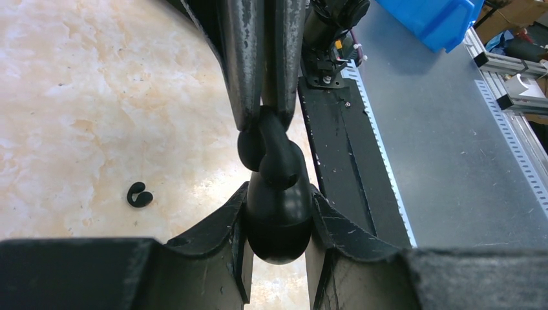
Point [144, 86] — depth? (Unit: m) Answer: It's roughly 0.349 metres from the lens.
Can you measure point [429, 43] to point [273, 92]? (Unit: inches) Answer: About 26.9 inches apart.
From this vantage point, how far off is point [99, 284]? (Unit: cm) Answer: About 3.2 centimetres.
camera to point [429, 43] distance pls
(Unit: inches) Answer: It's roughly 24.4 inches from the lens.
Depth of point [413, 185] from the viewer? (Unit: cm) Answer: Depth: 43.6 centimetres.
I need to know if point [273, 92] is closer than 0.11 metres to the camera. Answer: Yes
